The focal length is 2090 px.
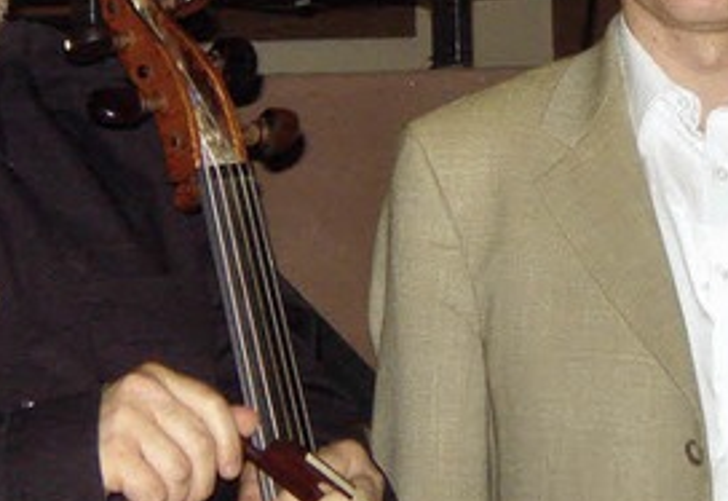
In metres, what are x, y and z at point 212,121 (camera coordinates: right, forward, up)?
(-0.14, 2.00, 0.12)

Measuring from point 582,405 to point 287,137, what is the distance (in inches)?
15.2

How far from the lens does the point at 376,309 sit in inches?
89.0

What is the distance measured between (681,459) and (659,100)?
376 millimetres

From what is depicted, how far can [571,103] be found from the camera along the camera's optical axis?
2161mm

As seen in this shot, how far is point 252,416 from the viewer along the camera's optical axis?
1722 mm

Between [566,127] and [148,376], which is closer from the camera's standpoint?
[148,376]

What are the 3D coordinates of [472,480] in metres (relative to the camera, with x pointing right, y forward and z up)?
(0.11, 2.10, -0.23)

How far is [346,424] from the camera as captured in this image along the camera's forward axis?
2.17 meters

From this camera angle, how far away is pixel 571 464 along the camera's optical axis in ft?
6.69

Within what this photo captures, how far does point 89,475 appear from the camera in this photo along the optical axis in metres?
1.72

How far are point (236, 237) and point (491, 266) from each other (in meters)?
0.28

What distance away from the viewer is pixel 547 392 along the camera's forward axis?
6.73ft

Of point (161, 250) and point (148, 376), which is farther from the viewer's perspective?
point (161, 250)

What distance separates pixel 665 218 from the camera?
2.10 m

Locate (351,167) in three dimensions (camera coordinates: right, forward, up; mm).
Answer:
(-17, 2968, 118)

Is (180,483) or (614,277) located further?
(614,277)

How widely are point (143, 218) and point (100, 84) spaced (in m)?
0.18

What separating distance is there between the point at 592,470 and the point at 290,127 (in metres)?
0.44

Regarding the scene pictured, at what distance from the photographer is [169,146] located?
6.56 ft

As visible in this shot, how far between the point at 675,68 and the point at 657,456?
405 millimetres
